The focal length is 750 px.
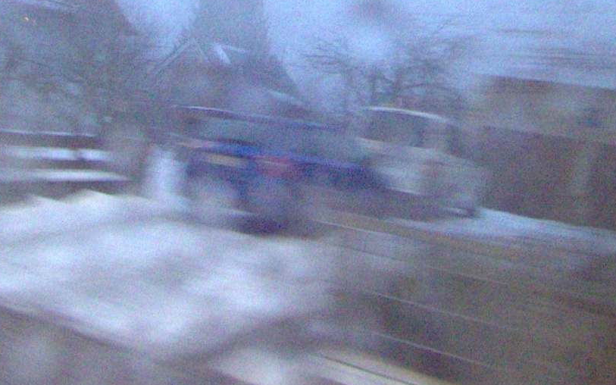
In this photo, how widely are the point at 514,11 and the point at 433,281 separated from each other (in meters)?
1.69

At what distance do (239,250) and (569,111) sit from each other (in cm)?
474

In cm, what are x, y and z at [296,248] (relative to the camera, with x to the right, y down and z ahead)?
(-13, 59, 839)

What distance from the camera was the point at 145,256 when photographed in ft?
23.8

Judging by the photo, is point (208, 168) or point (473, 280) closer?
point (473, 280)

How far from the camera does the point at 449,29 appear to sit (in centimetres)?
399

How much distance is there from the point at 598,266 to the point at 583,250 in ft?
0.85

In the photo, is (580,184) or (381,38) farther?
(381,38)

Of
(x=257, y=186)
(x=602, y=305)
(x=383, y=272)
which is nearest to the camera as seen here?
(x=602, y=305)

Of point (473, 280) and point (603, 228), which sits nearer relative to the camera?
point (603, 228)

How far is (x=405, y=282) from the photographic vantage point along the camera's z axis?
15.6ft

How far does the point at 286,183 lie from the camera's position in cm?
894

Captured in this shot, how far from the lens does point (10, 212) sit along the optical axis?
820 centimetres

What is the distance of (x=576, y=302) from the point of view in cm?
350

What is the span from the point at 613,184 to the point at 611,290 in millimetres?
516

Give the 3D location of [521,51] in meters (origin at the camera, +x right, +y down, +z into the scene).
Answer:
(1.26, -0.81, 4.40)

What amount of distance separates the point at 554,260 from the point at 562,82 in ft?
3.21

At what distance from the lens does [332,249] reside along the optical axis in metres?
4.06

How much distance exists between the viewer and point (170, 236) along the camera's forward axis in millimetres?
8080

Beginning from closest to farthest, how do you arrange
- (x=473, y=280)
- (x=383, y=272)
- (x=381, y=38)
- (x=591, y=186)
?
1. (x=591, y=186)
2. (x=473, y=280)
3. (x=383, y=272)
4. (x=381, y=38)

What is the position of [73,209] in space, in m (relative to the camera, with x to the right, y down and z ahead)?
(-2.84, 0.19, 9.01)

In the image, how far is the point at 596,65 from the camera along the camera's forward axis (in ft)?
12.6

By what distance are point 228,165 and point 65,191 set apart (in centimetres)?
201
